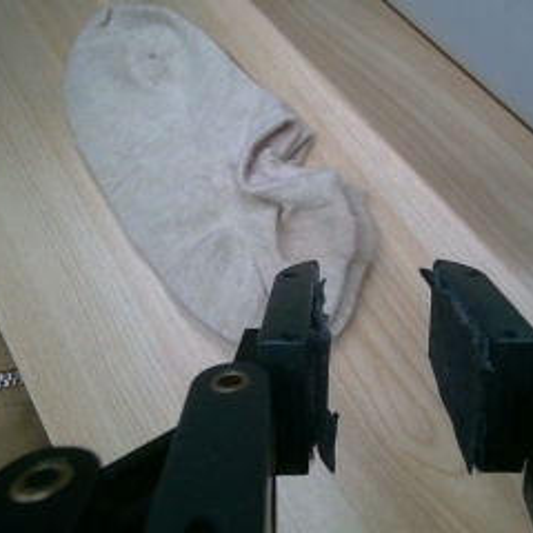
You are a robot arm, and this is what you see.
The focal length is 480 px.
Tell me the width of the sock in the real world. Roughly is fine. 0.09 m
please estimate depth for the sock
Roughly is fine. 0.21 m
